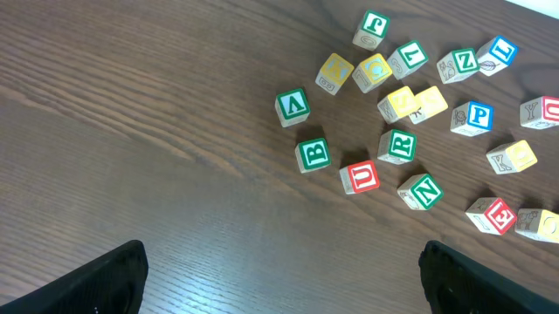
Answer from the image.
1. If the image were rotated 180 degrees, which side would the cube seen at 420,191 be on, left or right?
left
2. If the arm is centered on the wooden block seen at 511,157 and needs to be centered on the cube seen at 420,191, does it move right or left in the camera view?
left
